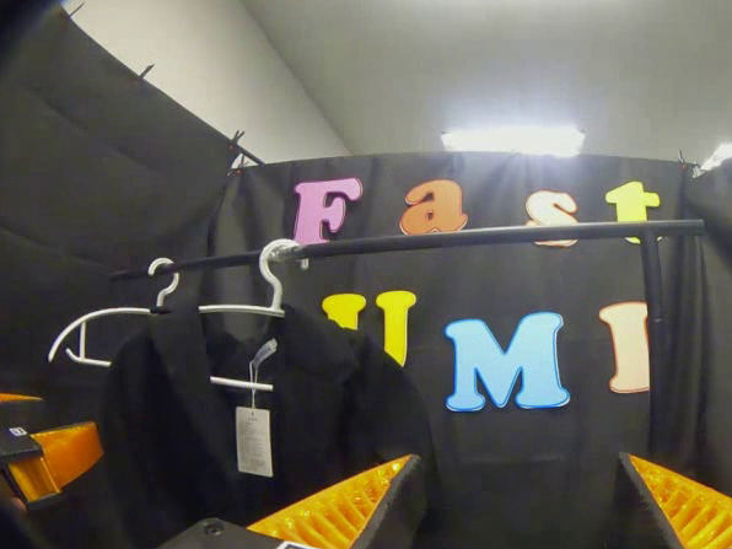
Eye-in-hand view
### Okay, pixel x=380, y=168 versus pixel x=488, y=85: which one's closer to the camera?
pixel x=380, y=168

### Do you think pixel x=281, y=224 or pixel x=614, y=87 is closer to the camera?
pixel x=281, y=224

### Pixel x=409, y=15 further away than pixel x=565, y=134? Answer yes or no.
No.

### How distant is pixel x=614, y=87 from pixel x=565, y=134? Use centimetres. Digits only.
53

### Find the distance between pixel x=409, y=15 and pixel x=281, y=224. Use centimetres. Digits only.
136

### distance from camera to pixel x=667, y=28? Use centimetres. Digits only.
125

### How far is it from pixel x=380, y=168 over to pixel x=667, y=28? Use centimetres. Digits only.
180

